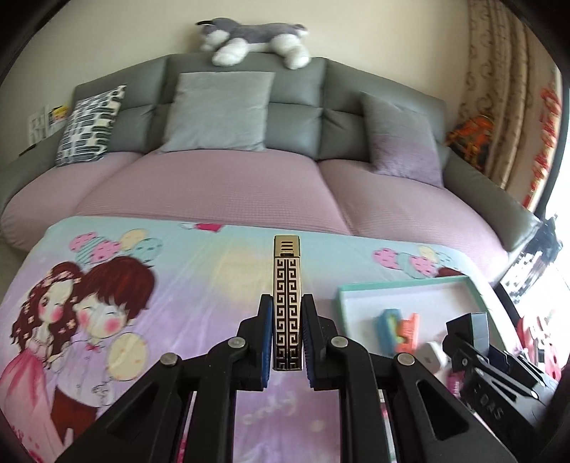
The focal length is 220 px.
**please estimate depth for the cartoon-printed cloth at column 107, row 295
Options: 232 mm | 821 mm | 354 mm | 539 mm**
232 mm

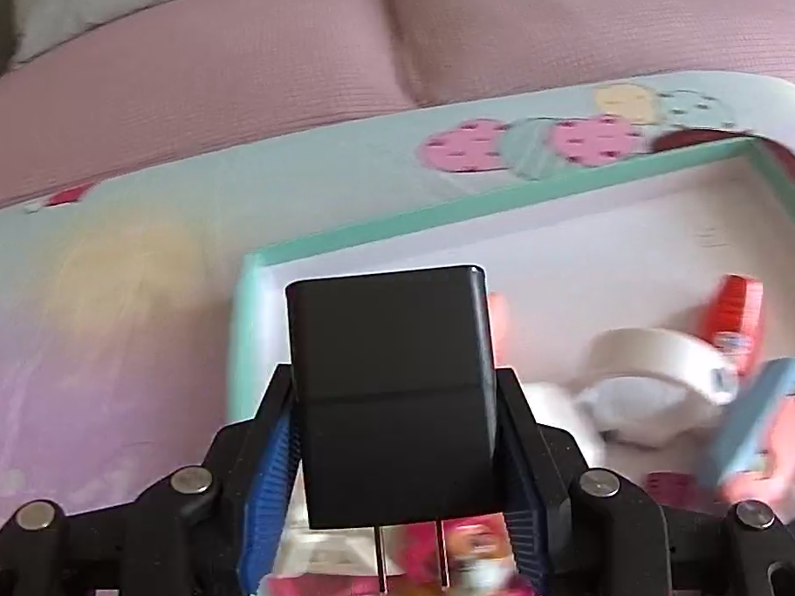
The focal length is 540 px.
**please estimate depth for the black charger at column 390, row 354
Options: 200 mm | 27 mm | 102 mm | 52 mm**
102 mm

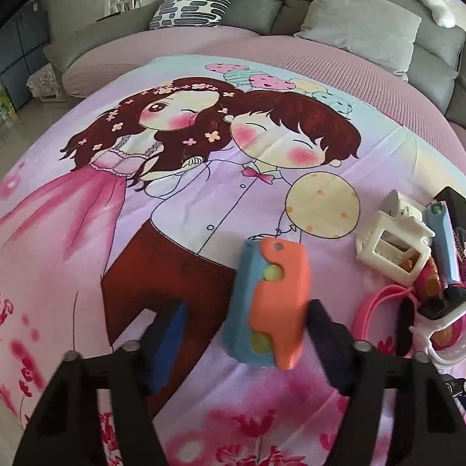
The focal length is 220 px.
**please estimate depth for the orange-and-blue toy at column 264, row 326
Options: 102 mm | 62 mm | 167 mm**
102 mm

